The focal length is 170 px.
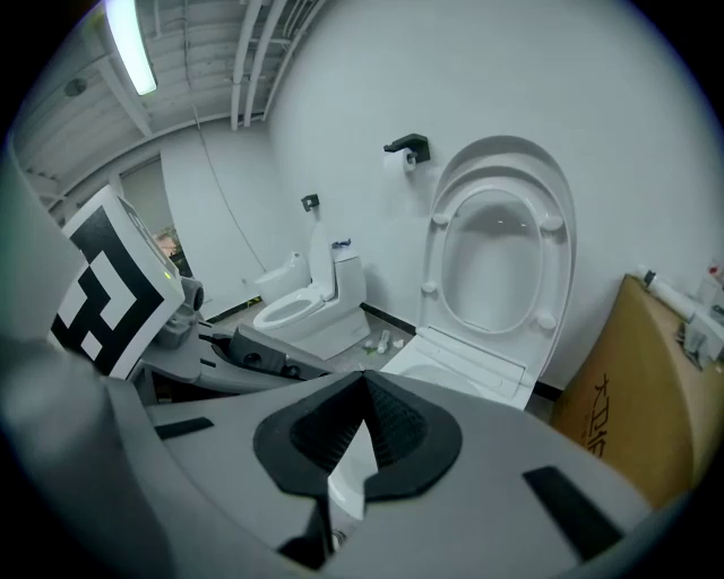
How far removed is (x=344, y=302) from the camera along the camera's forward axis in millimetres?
1039

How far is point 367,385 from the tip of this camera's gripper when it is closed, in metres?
0.016

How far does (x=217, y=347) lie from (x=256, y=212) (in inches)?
103.98

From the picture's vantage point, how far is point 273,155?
193.6 cm

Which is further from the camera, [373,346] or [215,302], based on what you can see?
[215,302]

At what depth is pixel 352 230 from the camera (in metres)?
1.234

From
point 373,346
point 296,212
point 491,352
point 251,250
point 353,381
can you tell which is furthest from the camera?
point 251,250

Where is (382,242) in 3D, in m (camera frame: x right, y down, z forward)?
(0.121, -0.278, 1.036)

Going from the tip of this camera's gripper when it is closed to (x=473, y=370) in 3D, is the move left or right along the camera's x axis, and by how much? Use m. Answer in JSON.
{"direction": "right", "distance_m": 0.297}

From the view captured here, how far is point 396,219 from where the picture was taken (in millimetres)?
882

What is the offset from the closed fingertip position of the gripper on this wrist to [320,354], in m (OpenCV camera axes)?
(-0.282, 0.402, 0.982)

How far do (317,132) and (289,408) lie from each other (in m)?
1.652

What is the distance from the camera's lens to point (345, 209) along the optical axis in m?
1.205

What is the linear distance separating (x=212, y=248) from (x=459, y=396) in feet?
9.199

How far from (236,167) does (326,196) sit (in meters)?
1.720

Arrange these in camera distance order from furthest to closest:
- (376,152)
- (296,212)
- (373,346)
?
1. (296,212)
2. (373,346)
3. (376,152)

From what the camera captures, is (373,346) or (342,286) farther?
(373,346)

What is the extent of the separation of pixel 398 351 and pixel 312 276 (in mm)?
790

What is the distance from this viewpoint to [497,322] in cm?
37.5

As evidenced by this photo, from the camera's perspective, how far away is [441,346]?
46.9 centimetres

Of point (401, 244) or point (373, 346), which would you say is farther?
point (373, 346)

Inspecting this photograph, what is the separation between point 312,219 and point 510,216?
1.742m

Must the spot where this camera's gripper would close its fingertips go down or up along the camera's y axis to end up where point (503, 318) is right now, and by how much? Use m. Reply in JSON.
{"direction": "down", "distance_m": 0.027}

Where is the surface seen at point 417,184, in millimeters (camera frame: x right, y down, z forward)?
(248, -467, 690)

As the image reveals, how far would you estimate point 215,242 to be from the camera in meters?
1.843

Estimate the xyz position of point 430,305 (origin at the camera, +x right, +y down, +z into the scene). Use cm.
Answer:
(20.5, 5.7, 50.2)

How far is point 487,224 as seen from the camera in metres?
0.361
